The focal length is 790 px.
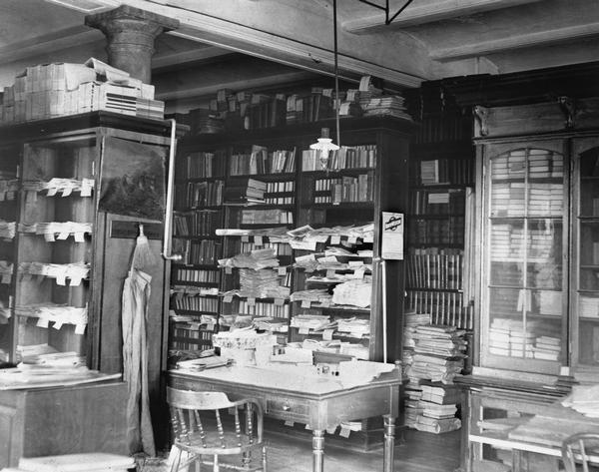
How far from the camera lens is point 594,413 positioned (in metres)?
3.92

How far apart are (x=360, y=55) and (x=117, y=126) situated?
2811mm

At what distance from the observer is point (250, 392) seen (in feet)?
16.2

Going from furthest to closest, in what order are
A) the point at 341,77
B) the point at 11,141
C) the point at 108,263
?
the point at 341,77 → the point at 11,141 → the point at 108,263

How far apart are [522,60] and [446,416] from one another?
3.70 meters

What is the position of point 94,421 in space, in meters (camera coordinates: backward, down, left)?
(-4.26, 1.00, 1.10)

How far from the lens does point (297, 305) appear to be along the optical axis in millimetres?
7727

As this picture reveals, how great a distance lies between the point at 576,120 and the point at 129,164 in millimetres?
3140

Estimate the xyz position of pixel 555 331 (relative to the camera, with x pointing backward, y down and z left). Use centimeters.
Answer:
(-568, 69, -183)

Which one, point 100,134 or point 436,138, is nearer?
point 100,134

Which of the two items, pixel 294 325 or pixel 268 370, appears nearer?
pixel 268 370

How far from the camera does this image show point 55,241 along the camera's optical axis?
635cm

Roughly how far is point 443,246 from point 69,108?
4054mm

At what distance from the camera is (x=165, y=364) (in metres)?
5.63

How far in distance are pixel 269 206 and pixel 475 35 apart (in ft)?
8.69

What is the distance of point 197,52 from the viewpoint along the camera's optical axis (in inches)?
335

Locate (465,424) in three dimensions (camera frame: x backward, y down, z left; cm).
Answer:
(-582, 138, -122)

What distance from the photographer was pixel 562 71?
568 cm

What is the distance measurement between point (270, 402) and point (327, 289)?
9.14ft

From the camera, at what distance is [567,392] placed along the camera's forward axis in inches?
210

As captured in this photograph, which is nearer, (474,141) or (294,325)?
(474,141)

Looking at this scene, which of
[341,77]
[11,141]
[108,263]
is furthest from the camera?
[341,77]

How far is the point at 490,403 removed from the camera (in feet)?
18.7
